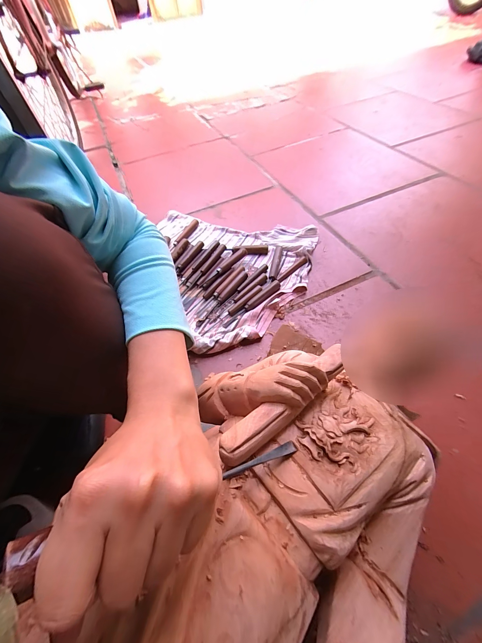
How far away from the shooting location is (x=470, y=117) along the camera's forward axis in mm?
1443

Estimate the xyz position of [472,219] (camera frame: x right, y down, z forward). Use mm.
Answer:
(739, -327, 821)

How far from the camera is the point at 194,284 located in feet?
2.194

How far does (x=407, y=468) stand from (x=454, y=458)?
288 mm

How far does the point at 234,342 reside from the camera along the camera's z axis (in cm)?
55.2

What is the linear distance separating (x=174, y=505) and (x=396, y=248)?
823 millimetres

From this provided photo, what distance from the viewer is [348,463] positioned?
0.207 m

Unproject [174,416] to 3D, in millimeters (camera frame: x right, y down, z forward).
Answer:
(-43, 61, 165)

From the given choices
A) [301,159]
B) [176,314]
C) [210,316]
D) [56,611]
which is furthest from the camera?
[301,159]

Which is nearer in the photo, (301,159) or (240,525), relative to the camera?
(240,525)

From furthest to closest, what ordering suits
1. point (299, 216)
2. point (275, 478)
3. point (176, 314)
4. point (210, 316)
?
point (299, 216), point (210, 316), point (176, 314), point (275, 478)

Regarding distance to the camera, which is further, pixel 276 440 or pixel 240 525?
pixel 276 440

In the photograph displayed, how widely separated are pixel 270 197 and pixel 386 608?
1008 mm

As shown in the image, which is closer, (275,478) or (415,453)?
(275,478)

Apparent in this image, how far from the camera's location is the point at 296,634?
0.547 feet

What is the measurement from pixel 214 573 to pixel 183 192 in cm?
148.3

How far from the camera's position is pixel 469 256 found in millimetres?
704

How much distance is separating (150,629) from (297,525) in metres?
0.107

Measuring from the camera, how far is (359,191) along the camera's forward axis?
93.4 cm

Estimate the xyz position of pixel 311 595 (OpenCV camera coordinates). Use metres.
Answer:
(0.048, 0.187, 0.176)

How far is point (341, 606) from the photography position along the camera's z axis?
0.660 ft

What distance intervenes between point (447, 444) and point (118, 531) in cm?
52.0

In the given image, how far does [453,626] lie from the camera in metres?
0.316
